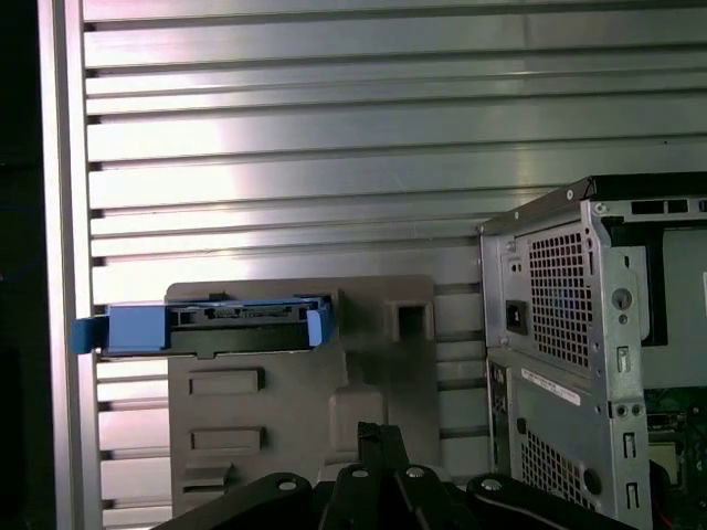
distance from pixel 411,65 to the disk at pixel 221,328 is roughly 11.1 in
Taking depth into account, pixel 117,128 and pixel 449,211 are 11.3 in apart.
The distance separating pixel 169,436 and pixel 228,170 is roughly 8.8 in.
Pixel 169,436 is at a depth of 13.9 in.
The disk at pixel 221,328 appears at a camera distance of 8.1 in.
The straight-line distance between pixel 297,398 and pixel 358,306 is 3.5 in.
